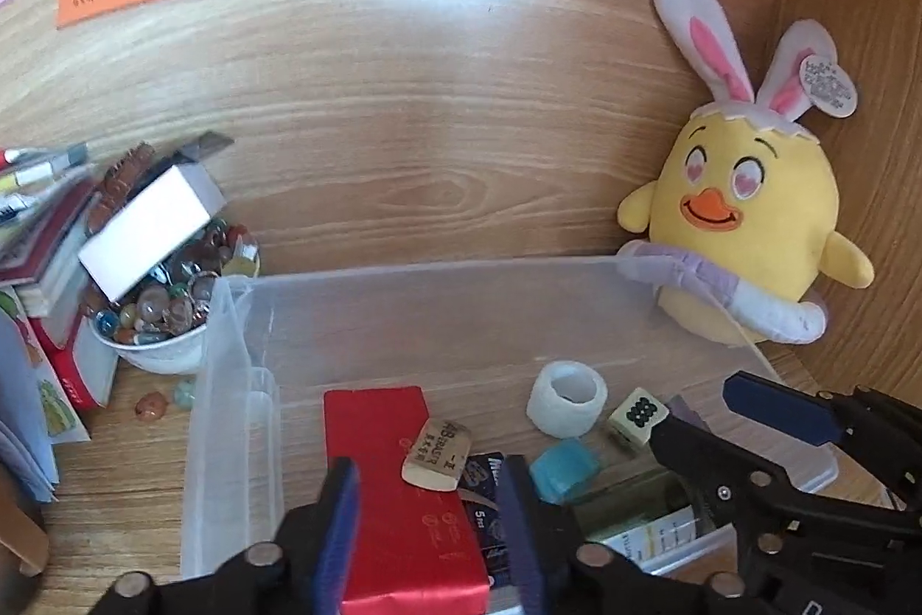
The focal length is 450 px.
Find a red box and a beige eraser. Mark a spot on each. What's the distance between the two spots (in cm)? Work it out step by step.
Red box: pixel (400, 528), depth ≈ 16.8 cm
Beige eraser: pixel (436, 454), depth ≈ 19.3 cm
Offset across the image ≈ 2.9 cm
Depth offset = 19.3 - 16.8 = 2.5 cm
Distance = sqrt(offset across the image^2 + depth offset^2) = sqrt(2.9^2 + 2.5^2) = 3.8 cm
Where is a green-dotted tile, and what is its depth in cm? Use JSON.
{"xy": [637, 412], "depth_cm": 22.8}
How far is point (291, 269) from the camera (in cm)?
30.7
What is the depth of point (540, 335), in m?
0.262
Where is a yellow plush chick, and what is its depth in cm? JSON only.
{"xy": [747, 224], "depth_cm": 22.5}
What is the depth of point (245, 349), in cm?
21.6
